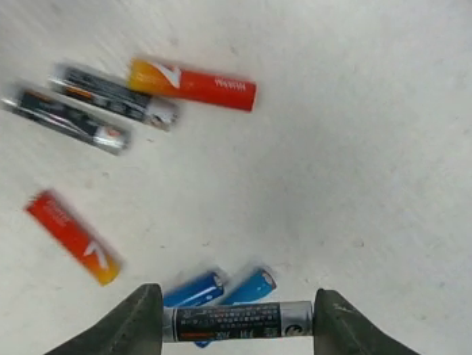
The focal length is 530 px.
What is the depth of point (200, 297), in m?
0.217
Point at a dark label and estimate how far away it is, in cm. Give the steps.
Position in the image: (230, 321)
Edge pixels: (173, 325), (280, 320)
Apparent size = √((280 − 173)² + (325 − 320)²) = 107 px
Actual size ≈ 3.0 cm
Depth = focal length × actual size / apparent size = 530 × 3.0 / 107 = 14.9 cm
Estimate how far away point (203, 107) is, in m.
0.190
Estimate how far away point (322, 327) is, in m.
0.127
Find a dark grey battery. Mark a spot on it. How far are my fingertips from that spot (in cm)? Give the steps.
Where the fingertips would meet: at (236, 298), depth ≈ 14.9 cm
Dark grey battery: at (31, 103), depth ≈ 17.8 cm
Forward = object depth − fingertip depth = 17.8 − 14.9 = 2.9 cm
Right of the fingertips ≈ -7.0 cm
Down from the fingertips ≈ -6.2 cm
Distance = √(forward² + right² + down²) = √(2.9² + (-7.0)² + (-6.2)²) = 9.8 cm
